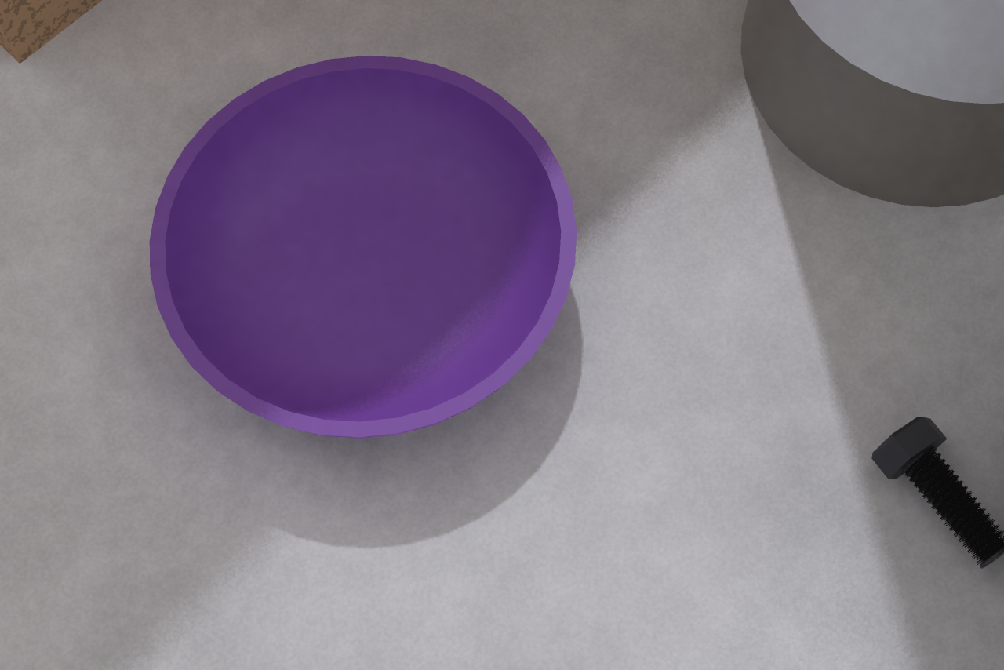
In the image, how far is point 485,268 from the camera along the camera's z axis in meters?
0.314

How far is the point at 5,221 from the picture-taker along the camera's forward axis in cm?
32.4

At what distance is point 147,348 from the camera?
0.312 meters

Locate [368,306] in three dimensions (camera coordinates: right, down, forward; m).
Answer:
(-0.027, -0.006, 0.311)

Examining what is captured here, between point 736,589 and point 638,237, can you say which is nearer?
point 736,589

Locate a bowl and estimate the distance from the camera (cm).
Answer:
(362, 246), 31.6 cm

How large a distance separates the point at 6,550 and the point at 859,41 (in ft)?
0.607

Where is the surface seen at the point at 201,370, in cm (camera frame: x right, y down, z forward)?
(-5.5, 0.7, 28.8)

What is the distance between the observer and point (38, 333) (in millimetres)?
314

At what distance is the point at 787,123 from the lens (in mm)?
323

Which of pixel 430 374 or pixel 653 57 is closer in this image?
pixel 430 374

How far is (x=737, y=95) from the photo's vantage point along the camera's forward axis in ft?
1.098

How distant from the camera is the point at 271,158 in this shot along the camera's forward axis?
1.047 feet

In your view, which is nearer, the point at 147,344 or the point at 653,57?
the point at 147,344

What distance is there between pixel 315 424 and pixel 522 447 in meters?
0.043

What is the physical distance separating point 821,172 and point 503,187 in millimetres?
67

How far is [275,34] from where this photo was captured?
342 millimetres

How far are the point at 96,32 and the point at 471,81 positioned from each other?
90 mm
